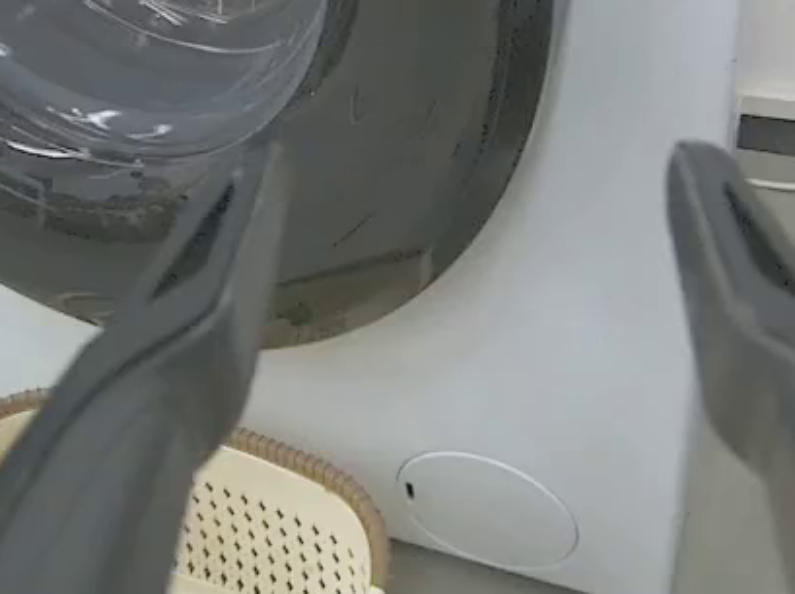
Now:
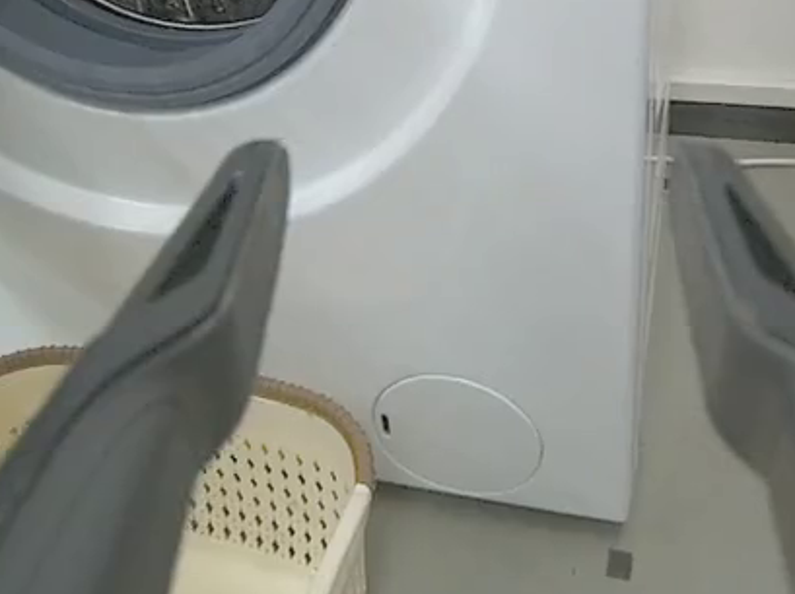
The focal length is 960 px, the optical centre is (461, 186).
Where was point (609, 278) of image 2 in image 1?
[662, 380]
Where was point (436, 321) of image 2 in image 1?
[468, 400]
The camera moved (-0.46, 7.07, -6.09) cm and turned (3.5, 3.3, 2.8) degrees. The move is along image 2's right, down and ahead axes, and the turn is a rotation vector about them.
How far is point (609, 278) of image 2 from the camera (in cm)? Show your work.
Same point in image 1: (662, 380)
Lens distortion: small
With the camera's turn undone = (662, 380) rotated by (-3.5, -3.3, -2.8) degrees = (618, 431)
Parallax in y = 431 − 278 = 153 px
Pixels from centre = 431 − 186 = 245 px
Depth = (focal length × move down − pixels from centre × move ahead) ÷ parallax = (960 × 7.07 − 245 × (-6.09)) ÷ 153 = (6787.2 − (-1492.05)) ÷ 153 = 8279.25 ÷ 153 = 54.1 cm
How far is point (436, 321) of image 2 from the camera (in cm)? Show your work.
Same point in image 1: (468, 400)
Lens distortion: small
With the camera's turn undone = (468, 400) rotated by (-3.5, -3.3, -2.8) degrees = (424, 463)
Parallax in y = 463 − 321 = 142 px
Pixels from centre = 463 − 186 = 277 px
Depth = (focal length × move down − pixels from centre × move ahead) ÷ parallax = (960 × 7.07 − 277 × (-6.09)) ÷ 142 = (6787.2 − (-1686.93)) ÷ 142 = 8474.13 ÷ 142 = 59.7 cm
